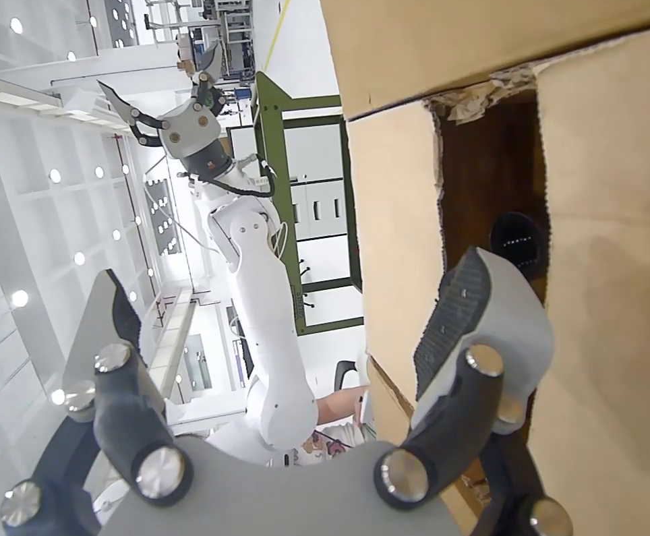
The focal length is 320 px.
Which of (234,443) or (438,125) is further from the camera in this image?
(234,443)

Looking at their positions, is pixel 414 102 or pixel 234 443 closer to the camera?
pixel 414 102

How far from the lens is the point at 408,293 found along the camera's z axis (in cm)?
21.7

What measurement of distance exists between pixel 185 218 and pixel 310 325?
584.1 centimetres

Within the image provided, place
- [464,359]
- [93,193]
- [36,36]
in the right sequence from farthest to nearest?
[93,193] → [36,36] → [464,359]

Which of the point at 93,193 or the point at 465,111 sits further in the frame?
the point at 93,193

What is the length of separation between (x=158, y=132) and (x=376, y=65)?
0.944 ft

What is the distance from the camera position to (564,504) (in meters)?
0.12

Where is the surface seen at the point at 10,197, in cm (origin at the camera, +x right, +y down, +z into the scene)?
(-457.9, -101.9, 406.0)

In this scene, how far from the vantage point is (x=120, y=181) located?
639.0 centimetres

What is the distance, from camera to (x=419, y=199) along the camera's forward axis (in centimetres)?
17.6

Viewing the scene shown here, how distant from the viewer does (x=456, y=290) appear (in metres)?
0.10

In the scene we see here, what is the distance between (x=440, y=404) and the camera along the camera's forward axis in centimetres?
7.2

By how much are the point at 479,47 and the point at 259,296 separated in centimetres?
38.3

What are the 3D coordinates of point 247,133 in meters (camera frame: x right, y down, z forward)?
(-0.400, -0.682, 1.565)

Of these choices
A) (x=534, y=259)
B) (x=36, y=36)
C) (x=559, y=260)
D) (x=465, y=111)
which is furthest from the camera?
(x=36, y=36)

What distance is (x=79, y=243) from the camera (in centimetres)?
530.4

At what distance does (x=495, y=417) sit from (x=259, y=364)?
44.4cm

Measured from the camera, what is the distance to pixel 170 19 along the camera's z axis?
4848 millimetres

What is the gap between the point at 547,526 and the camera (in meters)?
0.06

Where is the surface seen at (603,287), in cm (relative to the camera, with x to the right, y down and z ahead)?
(7.6, 0.5, 9.1)

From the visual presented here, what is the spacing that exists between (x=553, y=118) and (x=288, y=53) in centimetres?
384.0

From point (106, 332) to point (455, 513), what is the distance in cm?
23.1
